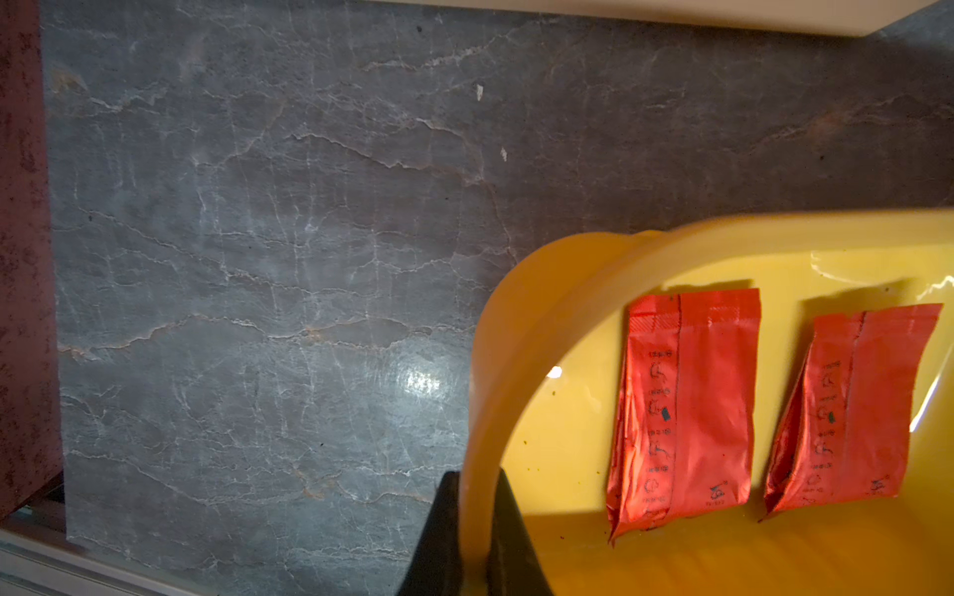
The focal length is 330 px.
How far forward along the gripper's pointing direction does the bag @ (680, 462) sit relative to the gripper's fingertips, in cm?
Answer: 3.0 centimetres
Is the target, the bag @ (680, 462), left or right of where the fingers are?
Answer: right
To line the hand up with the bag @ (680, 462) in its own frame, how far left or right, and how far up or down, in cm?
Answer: 8.4 centimetres right / 3.0 centimetres down
